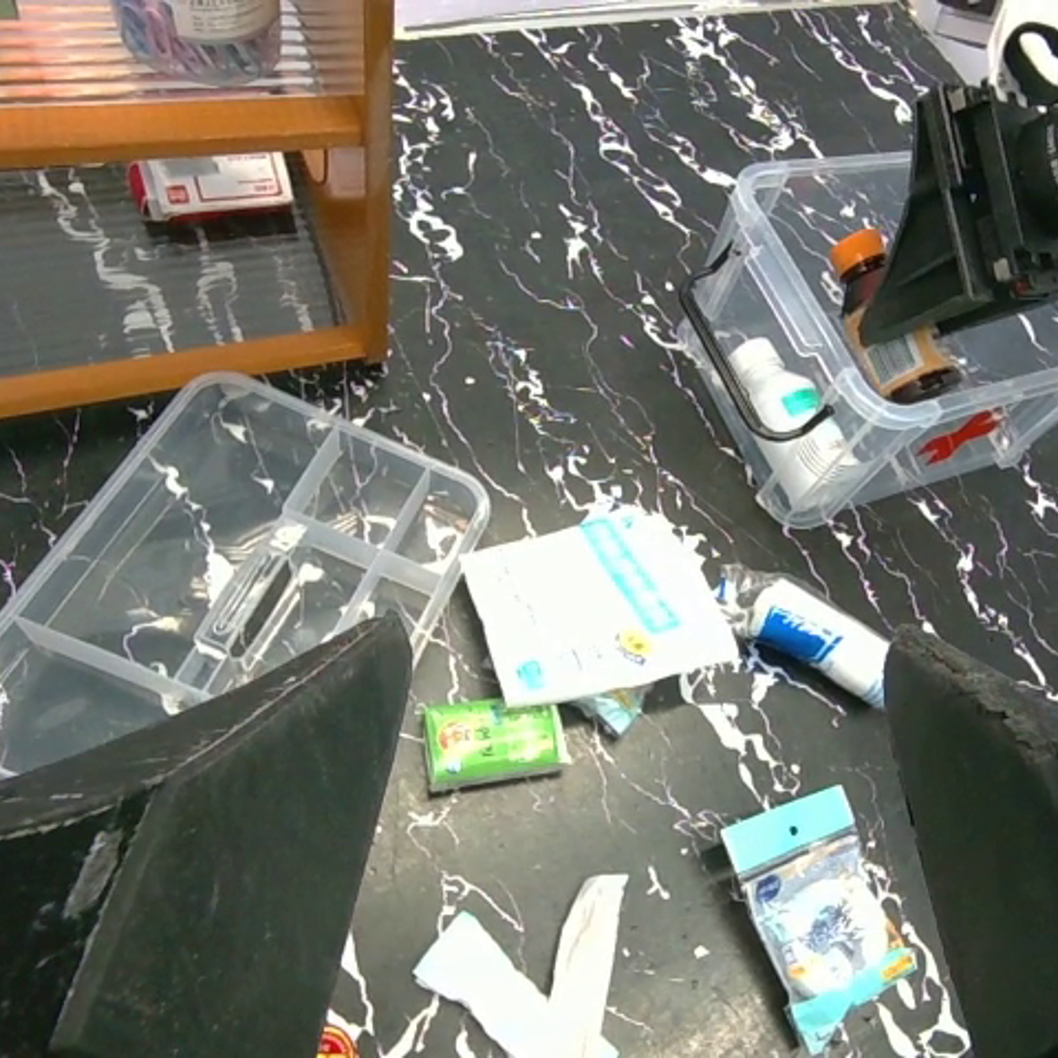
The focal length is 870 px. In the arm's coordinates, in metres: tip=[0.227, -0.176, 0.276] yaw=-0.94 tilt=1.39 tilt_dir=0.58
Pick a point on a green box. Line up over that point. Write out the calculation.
Green box: pixel (479, 739)
Where the gripper would land: (470, 868)
Offset right in the image ≈ -0.004 m
Offset up in the image ≈ 0.050 m
Image right, in the arm's axes = (cos(yaw), sin(yaw)) = (cos(-0.94), sin(-0.94)) = (0.590, -0.808)
Image up, in the arm's axes = (-sin(yaw), cos(yaw)) = (0.808, 0.590)
Move = offset right × image right + offset up × image up = -0.004 × (0.590, -0.808) + 0.050 × (0.808, 0.590) = (0.038, 0.033) m
Goal = tip + move = (0.227, -0.176) + (0.038, 0.033) = (0.265, -0.143) m
Distance to move = √(0.038² + 0.033²) = 0.050 m
Lined up to begin with (within 0.02 m)? 0.050 ≥ 0.02, so no
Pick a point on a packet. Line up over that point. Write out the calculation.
Packet: pixel (836, 948)
Where the gripper would land: (470, 868)
Offset right in the image ≈ 0.158 m
Offset up in the image ≈ -0.029 m
Image right, in the arm's axes = (cos(yaw), sin(yaw)) = (cos(-0.94), sin(-0.94)) = (0.590, -0.808)
Image up, in the arm's axes = (-sin(yaw), cos(yaw)) = (0.808, 0.590)
Move = offset right × image right + offset up × image up = 0.158 × (0.590, -0.808) + (-0.029) × (0.808, 0.590) = (0.070, -0.145) m
Goal = tip + move = (0.227, -0.176) + (0.070, -0.145) = (0.297, -0.321) m
Distance to move = √(0.070² + (-0.145)²) = 0.161 m
Lined up to begin with (within 0.02 m)? 0.161 ≥ 0.02, so no
